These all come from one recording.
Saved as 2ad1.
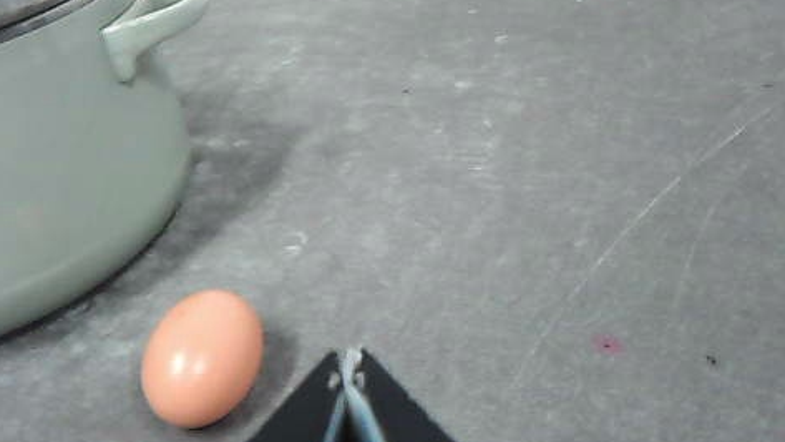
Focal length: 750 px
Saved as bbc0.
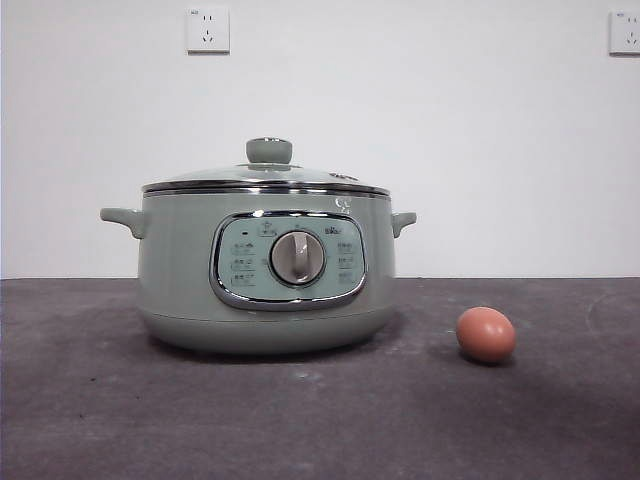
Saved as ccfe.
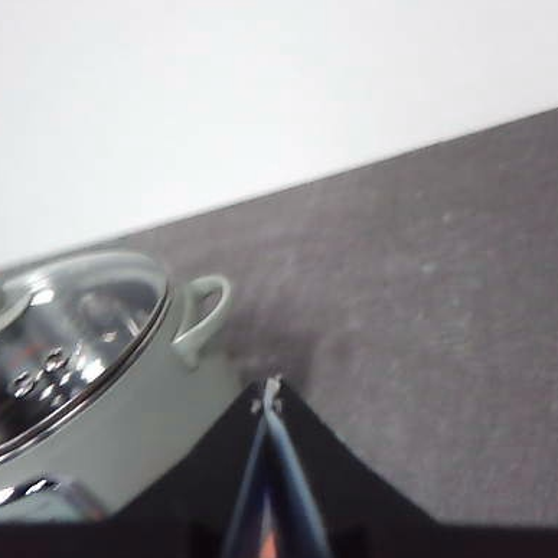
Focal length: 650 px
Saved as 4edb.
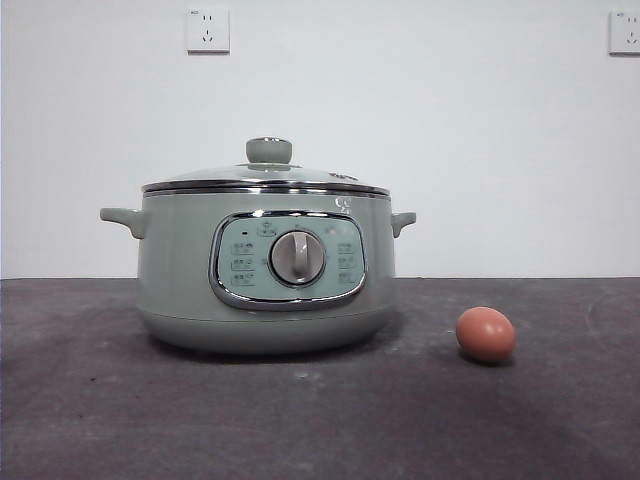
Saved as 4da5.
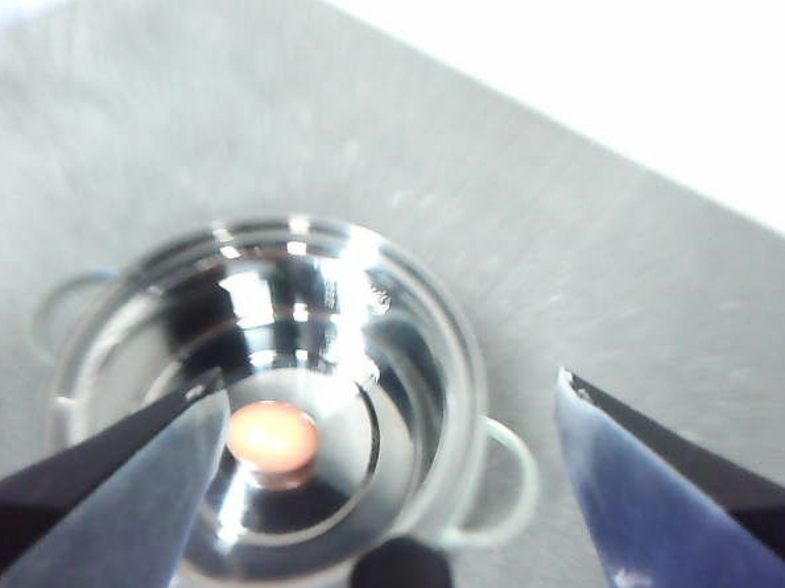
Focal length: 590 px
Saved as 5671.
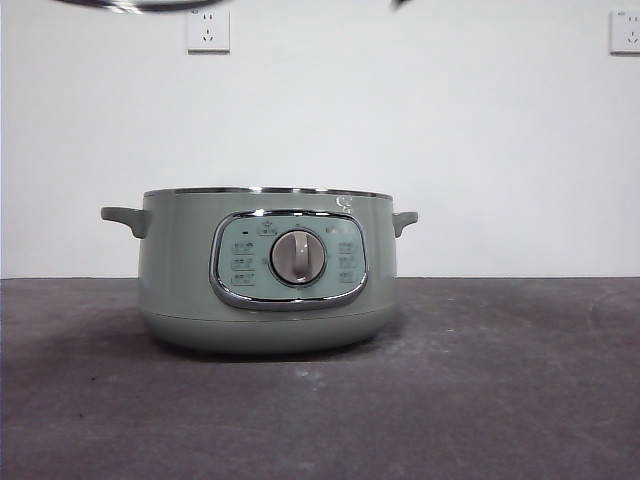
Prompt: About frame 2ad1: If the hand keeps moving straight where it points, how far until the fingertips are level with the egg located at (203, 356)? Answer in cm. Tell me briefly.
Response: That'd be 12.4cm.

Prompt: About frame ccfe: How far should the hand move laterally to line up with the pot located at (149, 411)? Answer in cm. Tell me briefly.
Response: 6.8cm to the left, more or less.

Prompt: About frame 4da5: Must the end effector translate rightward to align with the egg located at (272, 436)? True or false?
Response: False.

